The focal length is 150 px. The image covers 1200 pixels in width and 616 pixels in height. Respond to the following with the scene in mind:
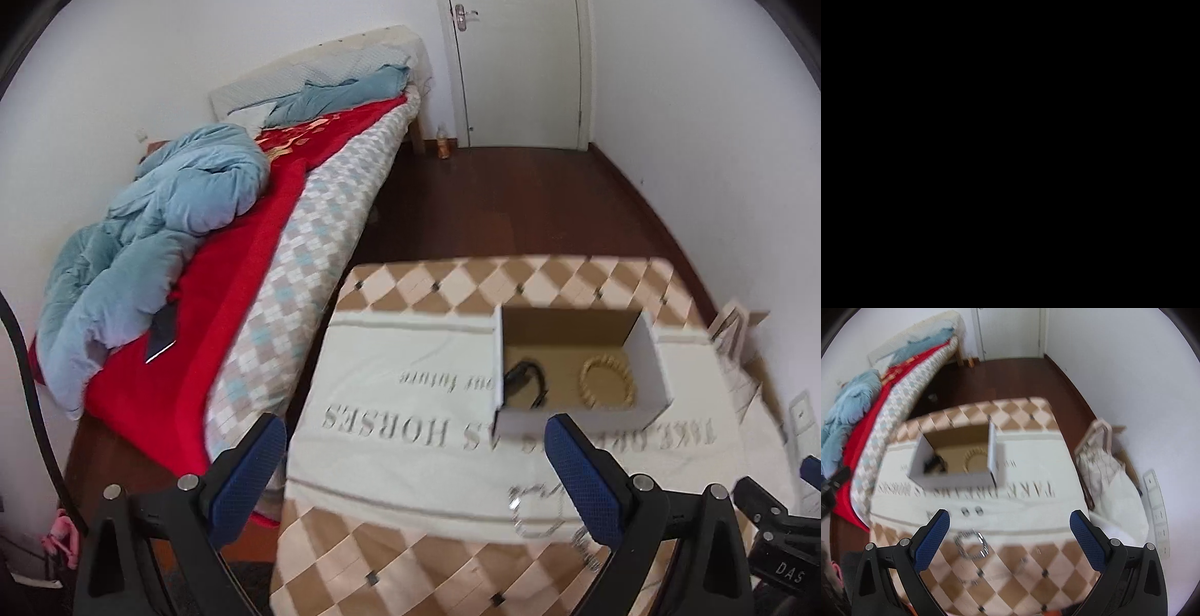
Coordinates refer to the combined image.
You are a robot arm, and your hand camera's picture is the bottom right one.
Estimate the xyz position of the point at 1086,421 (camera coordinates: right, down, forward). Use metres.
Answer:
(0.616, -0.389, 1.014)

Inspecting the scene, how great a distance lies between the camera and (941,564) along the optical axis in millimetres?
224

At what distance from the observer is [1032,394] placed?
3.861 ft

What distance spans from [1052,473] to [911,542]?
0.958 feet

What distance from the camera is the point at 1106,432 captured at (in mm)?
551

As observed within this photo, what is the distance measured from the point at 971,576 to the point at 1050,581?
0.148 metres

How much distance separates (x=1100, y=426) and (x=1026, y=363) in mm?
1601

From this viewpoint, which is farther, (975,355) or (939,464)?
(975,355)

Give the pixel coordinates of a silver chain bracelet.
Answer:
[971, 546]

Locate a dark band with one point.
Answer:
(935,463)

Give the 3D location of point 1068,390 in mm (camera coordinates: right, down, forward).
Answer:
(596, -790, 1222)

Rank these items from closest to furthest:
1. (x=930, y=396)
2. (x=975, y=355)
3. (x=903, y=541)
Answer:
(x=903, y=541) < (x=930, y=396) < (x=975, y=355)

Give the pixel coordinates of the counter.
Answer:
[1058, 569]

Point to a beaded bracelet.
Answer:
[975,459]

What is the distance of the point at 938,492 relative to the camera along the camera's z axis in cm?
30.0

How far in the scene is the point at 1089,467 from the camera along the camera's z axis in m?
0.576

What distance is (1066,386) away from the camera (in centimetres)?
126.4

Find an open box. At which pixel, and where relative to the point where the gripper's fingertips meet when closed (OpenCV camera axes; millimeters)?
(953,478), offset (-103, -19, 127)

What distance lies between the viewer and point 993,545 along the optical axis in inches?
9.69

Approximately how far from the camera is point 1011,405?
42.4 cm

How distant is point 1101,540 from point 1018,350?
228.0 centimetres

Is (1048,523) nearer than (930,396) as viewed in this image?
Yes
